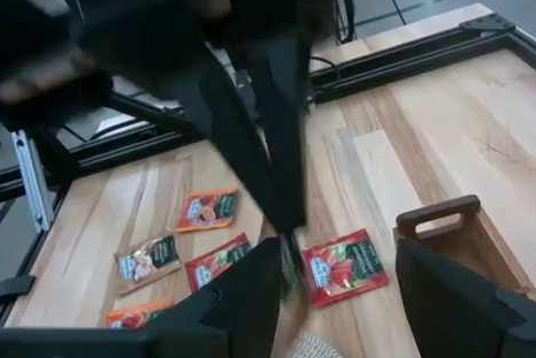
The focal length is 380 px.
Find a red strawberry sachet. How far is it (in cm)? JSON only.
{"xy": [346, 274], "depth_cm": 35.6}
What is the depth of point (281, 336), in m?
0.33
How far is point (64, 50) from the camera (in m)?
0.12
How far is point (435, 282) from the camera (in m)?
0.08
